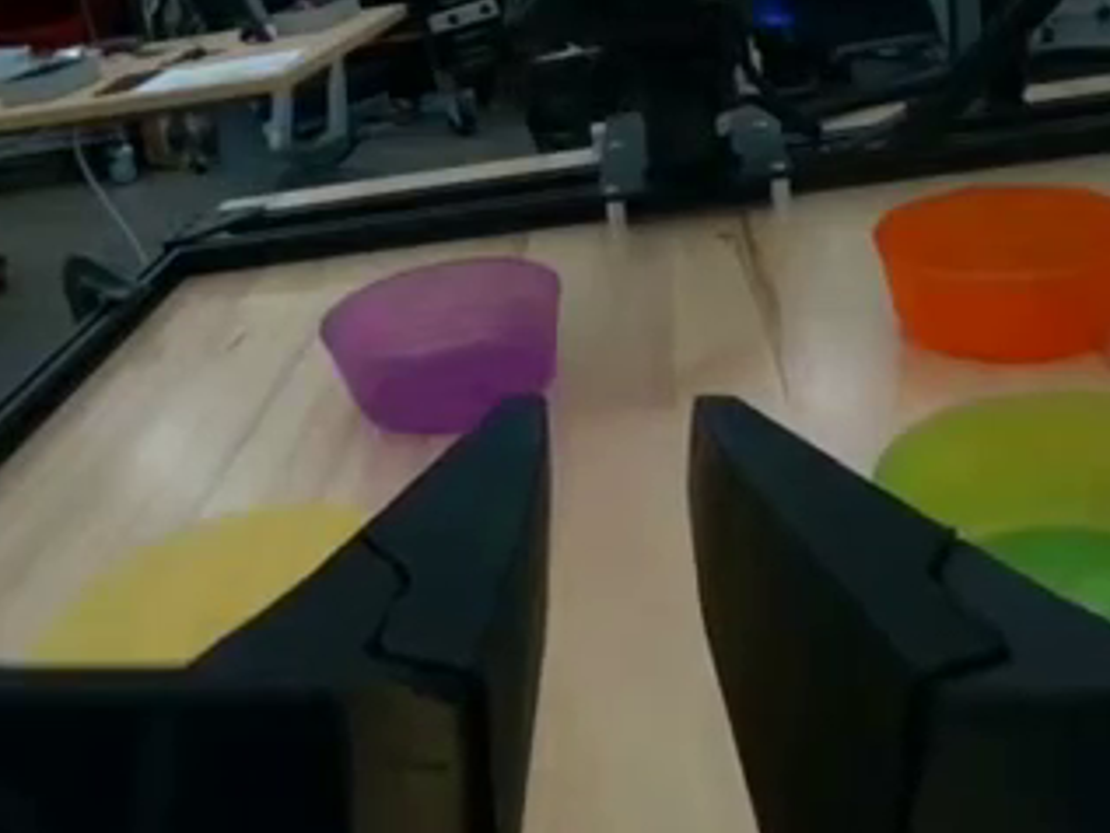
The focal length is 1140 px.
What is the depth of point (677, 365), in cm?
55.5
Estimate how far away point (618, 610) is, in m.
0.39
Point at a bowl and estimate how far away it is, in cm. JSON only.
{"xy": [470, 362], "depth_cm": 52.0}
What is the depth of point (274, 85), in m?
2.05
